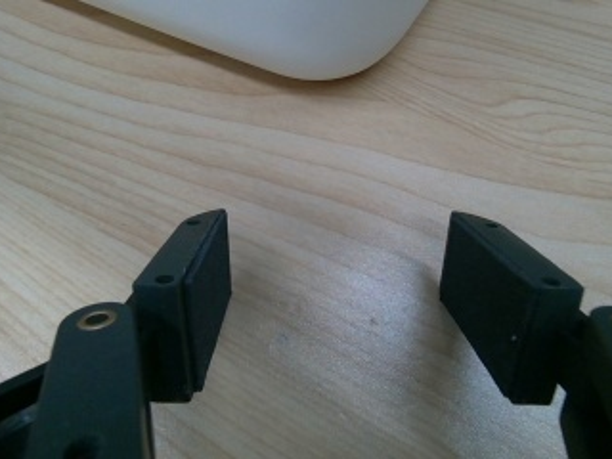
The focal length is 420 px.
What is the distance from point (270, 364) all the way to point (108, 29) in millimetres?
142

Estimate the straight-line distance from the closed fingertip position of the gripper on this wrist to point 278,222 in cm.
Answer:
1.9

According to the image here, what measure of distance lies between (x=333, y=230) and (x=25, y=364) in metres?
0.083

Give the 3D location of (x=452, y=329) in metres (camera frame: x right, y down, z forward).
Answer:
(0.036, 0.025, 0.104)

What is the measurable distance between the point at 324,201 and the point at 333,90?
0.150 feet

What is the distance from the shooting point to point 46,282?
109 millimetres

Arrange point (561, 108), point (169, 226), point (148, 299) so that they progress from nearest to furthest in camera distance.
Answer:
point (148, 299), point (169, 226), point (561, 108)

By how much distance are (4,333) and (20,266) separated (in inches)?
0.72

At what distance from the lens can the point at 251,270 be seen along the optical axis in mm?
111

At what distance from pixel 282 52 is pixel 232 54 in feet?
0.065

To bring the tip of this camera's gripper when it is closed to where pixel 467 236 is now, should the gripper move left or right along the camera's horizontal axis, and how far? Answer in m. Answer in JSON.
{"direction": "right", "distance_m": 0.024}

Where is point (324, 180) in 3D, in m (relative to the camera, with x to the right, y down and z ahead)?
(0.005, -0.015, 0.125)

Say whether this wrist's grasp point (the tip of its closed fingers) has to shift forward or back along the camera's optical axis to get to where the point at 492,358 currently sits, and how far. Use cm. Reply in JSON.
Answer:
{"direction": "back", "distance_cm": 3.6}

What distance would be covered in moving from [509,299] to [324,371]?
4.6 centimetres

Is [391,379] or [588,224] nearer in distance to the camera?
[391,379]

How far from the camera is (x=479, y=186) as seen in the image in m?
0.125

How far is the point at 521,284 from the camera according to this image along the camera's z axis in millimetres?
68

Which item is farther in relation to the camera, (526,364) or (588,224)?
(588,224)

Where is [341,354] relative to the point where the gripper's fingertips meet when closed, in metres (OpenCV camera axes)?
(0.000, 0.024, -0.012)

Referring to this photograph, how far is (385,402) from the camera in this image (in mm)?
95

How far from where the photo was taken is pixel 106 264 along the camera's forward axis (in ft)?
0.365

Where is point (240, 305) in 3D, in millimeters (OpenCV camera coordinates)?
(-17, 19, 106)

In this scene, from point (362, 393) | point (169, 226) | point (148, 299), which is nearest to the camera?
point (148, 299)

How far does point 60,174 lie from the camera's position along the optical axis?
0.411 ft

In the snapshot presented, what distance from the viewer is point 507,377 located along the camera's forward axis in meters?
0.072

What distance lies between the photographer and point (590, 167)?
0.423ft
